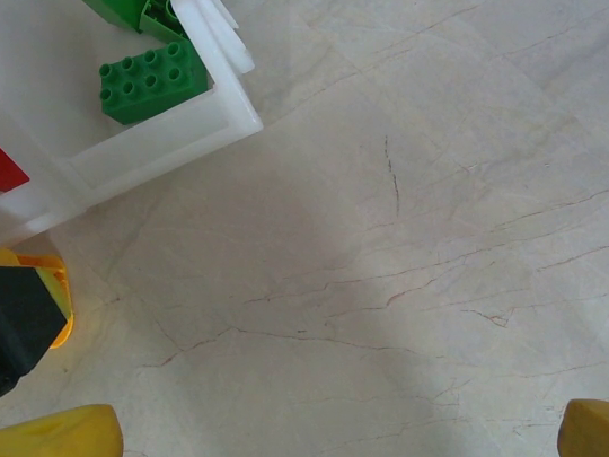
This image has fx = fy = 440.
<question>In the gripper's own frame, where vertically is the green lego at (151, 80) compared with the gripper's line of pointing?</question>
<answer>Up: 5.2 cm.</answer>
<question>If we only count the gripper's forward direction, how far is the green lego at (151, 80) from the fingertips?</question>
<answer>21.5 cm.</answer>
<question>Camera view: the green lego at (151, 80) left or right of the gripper?</question>
<answer>Left.</answer>
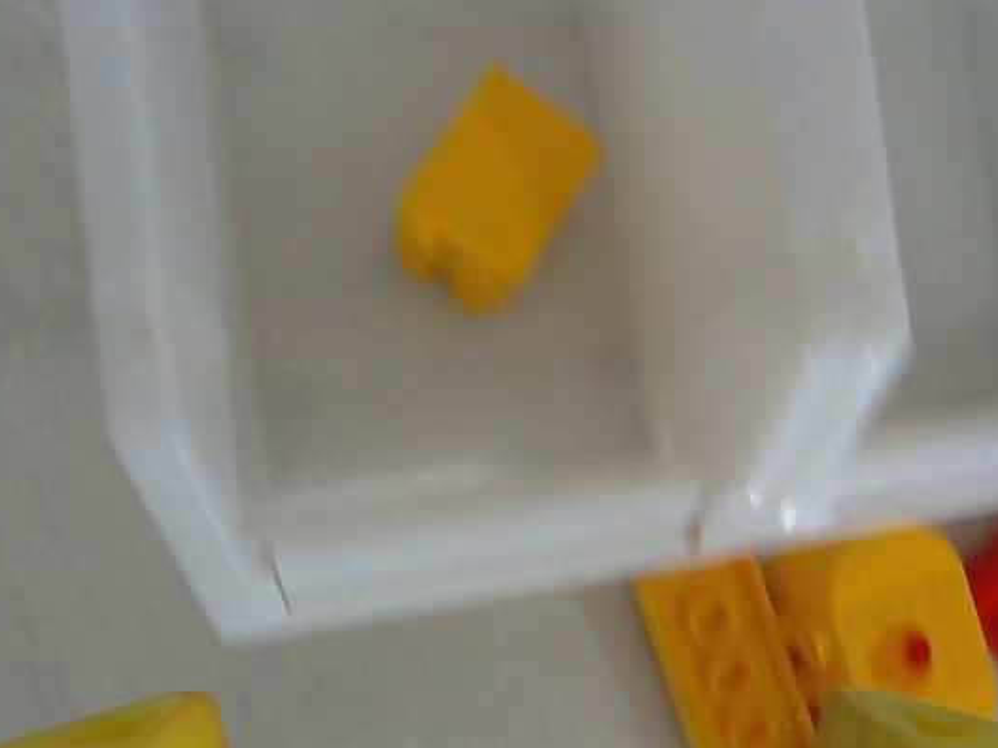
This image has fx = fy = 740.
<question>In the gripper's own frame, where vertically is the tray at (146, 374) compared with the gripper's line of pointing?</question>
<answer>Up: 3.5 cm.</answer>
<question>If we only count the gripper's forward direction, how far is the tray at (146, 374) from the fingertips?</question>
<answer>3.4 cm.</answer>
<question>Camera view: the tray at (146, 374) left or right of the gripper?</question>
<answer>Left.</answer>
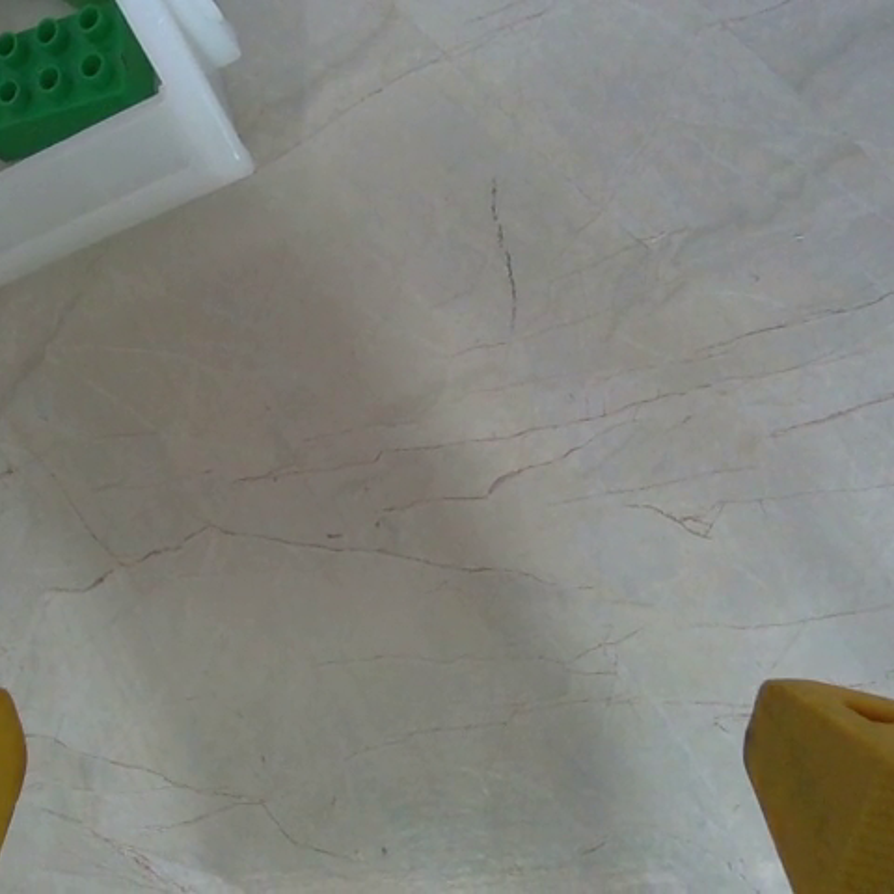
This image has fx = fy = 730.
<question>In the gripper's own frame, where vertically is the green brick at (54, 75) compared with the gripper's line of pointing?</question>
<answer>Up: 7.7 cm.</answer>
<question>If we only count the gripper's forward direction, how far is the green brick at (54, 75) from the fingertips?</question>
<answer>19.7 cm.</answer>
<question>Camera view: the green brick at (54, 75) left or right of the gripper?</question>
<answer>Left.</answer>
